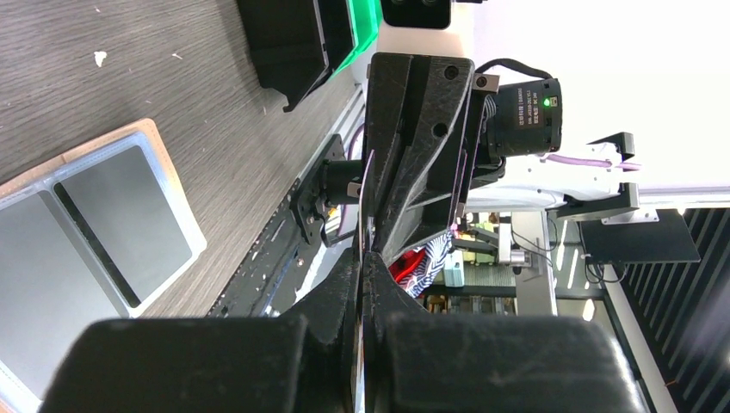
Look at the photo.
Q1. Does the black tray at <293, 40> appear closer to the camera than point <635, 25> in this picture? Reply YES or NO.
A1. YES

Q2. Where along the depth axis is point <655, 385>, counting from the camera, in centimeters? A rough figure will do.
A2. 330 cm

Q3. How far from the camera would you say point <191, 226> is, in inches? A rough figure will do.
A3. 10 in

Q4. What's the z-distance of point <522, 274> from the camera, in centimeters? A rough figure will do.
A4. 102 cm

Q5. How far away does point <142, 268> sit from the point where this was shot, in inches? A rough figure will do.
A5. 9 in

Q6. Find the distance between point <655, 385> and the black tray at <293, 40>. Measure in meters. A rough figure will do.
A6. 4.34 m

